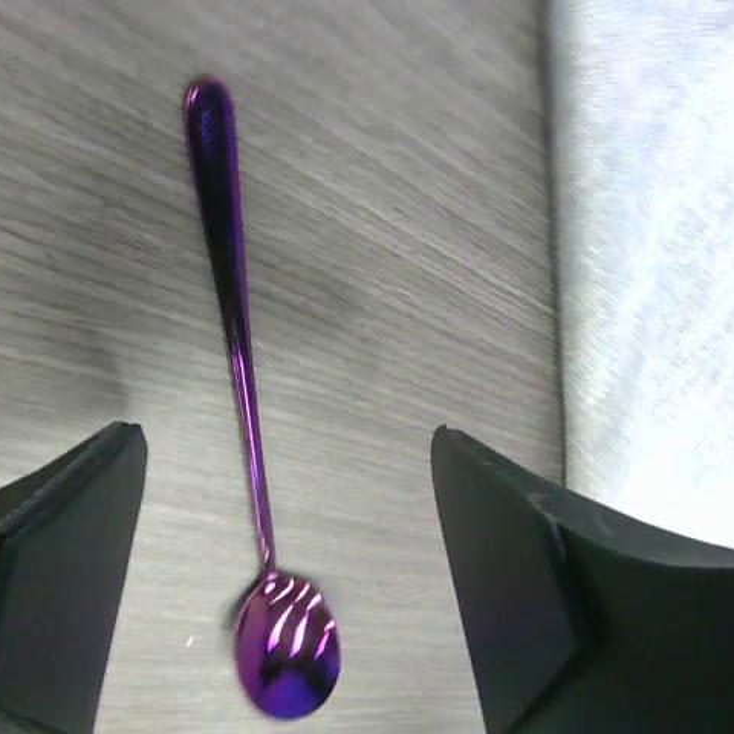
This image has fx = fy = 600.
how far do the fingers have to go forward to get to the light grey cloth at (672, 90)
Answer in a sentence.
The approach depth from the fingertips to the light grey cloth at (672, 90) is about 9.8 centimeters.
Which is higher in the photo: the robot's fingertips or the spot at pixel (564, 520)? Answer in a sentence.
The robot's fingertips are higher in the photo.
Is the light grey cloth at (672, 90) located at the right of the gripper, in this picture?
yes
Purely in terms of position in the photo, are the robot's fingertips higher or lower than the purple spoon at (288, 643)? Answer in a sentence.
The robot's fingertips are higher in the photo.
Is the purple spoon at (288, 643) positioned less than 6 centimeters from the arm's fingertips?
no
